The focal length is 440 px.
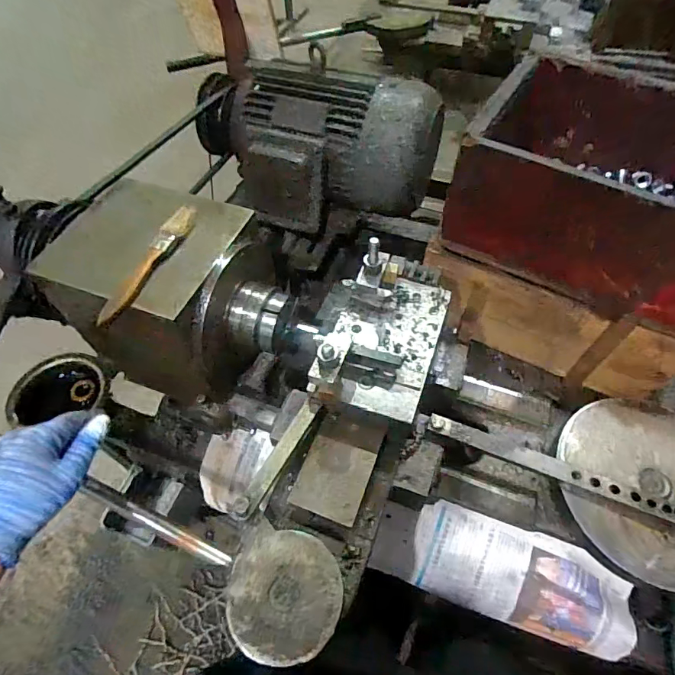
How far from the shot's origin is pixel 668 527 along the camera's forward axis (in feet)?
1.386

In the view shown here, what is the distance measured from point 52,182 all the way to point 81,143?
0.357 feet

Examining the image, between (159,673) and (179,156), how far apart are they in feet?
3.831

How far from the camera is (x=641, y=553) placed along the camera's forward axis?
418 mm

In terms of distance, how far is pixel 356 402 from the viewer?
17.68 inches

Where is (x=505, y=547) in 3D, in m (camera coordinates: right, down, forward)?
(0.196, 0.245, 0.518)

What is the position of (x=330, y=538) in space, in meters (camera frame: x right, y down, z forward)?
(-0.007, 0.195, 0.430)

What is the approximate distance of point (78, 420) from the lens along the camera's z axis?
409 mm

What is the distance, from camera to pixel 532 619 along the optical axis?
1.651 ft

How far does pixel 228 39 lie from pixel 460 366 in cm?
75.2

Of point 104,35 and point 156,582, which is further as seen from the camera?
point 156,582

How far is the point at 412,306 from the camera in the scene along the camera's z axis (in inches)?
20.36

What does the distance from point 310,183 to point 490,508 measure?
46.6 cm

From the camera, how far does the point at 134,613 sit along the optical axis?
113.8 centimetres

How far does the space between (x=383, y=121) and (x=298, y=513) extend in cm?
51.3

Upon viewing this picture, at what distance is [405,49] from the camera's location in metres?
1.191

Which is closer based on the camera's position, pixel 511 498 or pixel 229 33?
pixel 511 498

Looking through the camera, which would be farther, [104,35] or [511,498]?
[104,35]

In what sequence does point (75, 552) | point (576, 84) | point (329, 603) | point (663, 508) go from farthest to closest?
point (75, 552)
point (576, 84)
point (663, 508)
point (329, 603)

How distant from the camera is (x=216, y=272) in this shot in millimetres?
424

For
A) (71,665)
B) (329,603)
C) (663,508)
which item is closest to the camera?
(329,603)

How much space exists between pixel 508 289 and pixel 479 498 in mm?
276

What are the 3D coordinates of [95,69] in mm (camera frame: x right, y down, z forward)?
(-456, -507, 839)
